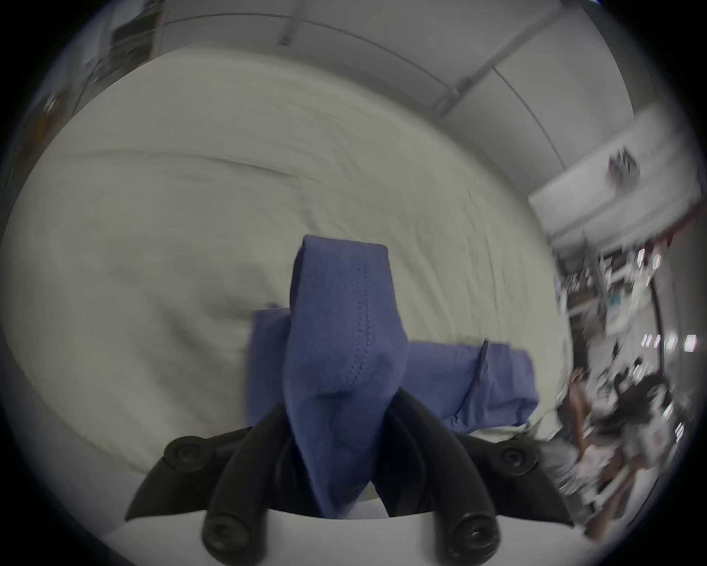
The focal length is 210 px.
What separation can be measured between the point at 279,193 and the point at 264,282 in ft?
0.340

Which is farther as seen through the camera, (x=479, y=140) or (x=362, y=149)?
(x=479, y=140)

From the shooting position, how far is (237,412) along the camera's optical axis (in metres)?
0.132

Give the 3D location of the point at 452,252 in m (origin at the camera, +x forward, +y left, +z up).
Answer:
(0.311, -0.160, 0.051)

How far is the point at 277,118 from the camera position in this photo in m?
0.243

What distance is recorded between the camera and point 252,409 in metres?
0.137

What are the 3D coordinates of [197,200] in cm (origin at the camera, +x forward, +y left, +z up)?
(16.4, 16.0, 8.5)

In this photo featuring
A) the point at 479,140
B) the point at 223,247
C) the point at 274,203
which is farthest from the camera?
the point at 479,140

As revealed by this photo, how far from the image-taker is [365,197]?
0.262 metres

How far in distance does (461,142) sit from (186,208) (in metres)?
0.887

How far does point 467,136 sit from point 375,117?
117.3 cm

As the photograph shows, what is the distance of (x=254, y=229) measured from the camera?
7.30 inches

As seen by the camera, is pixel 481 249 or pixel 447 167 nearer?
pixel 481 249

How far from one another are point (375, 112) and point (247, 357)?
1.754ft

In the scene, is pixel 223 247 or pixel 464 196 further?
pixel 464 196

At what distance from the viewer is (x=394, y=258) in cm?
25.0

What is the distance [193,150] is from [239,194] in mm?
105

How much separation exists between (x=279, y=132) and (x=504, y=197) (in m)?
0.769

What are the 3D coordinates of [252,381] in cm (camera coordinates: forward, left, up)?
(14.5, 8.2, -7.9)

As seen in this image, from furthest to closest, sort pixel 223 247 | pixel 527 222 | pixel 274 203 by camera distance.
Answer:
pixel 527 222 > pixel 274 203 > pixel 223 247

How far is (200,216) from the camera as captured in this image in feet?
0.535

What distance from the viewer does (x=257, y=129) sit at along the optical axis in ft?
0.723

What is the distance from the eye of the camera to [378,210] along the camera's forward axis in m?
0.264
